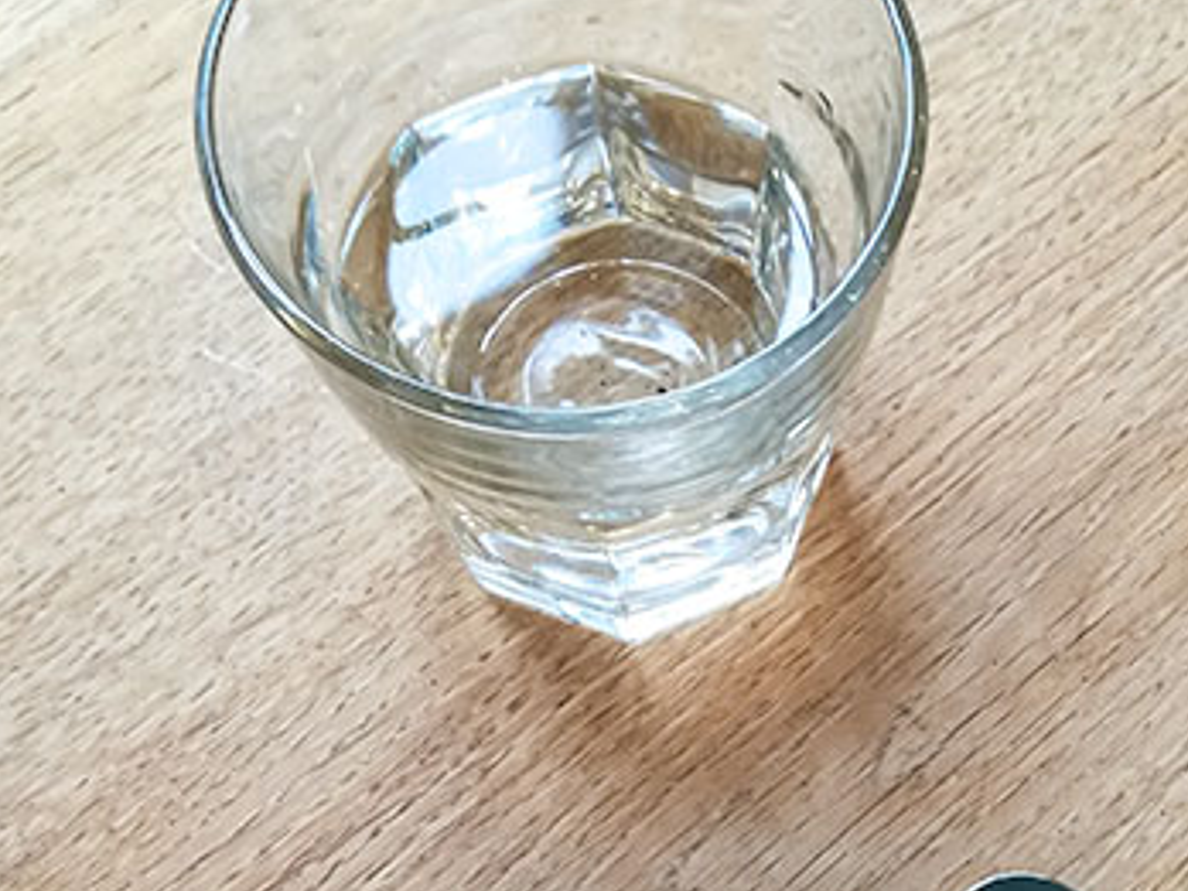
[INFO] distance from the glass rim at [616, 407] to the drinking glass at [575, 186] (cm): 6.7
